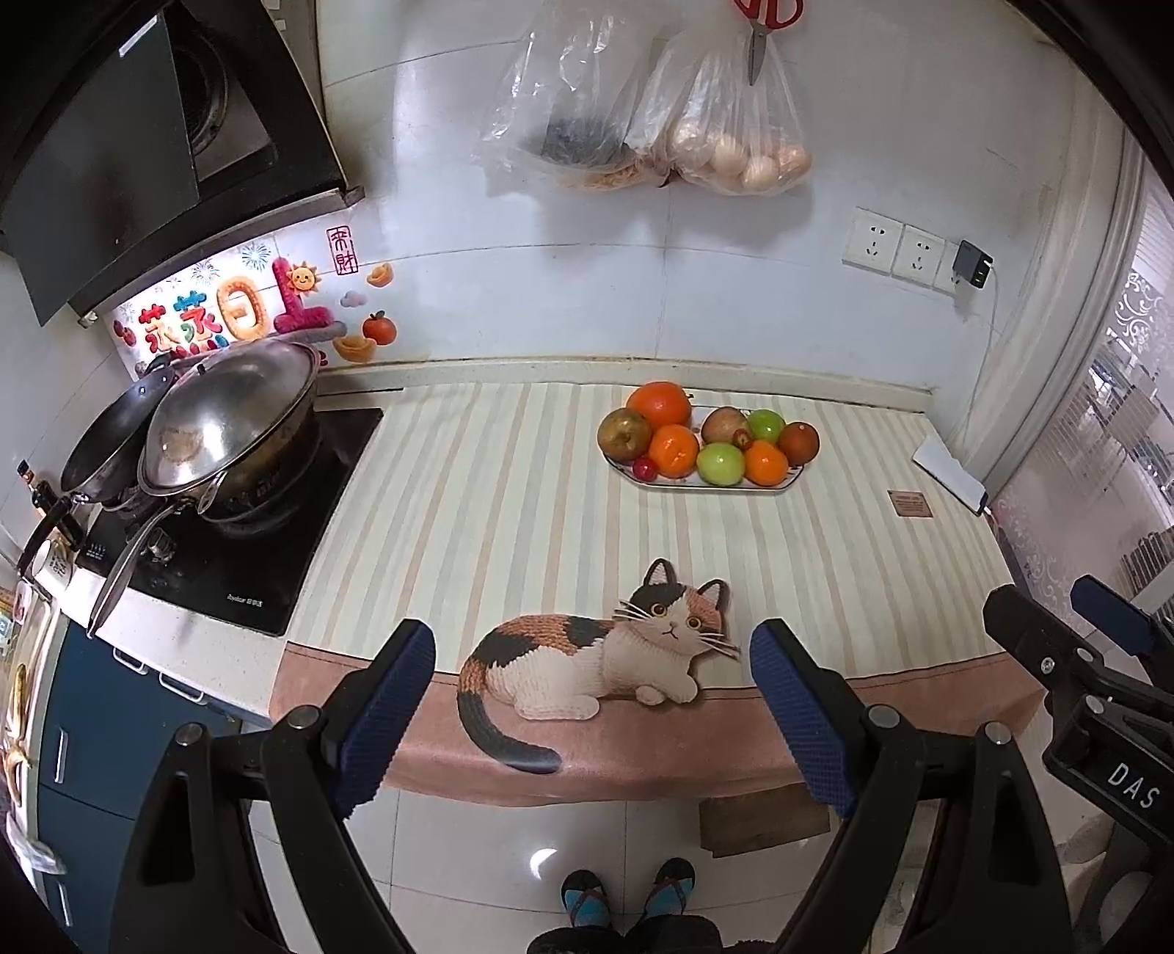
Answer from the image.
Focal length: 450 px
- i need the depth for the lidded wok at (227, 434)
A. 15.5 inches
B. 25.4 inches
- A.
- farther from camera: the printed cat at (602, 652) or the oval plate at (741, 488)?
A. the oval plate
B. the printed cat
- A.
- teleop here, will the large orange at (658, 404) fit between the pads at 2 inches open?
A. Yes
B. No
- B.
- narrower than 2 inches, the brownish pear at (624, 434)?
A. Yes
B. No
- B.
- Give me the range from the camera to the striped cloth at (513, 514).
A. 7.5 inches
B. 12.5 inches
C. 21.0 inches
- C.
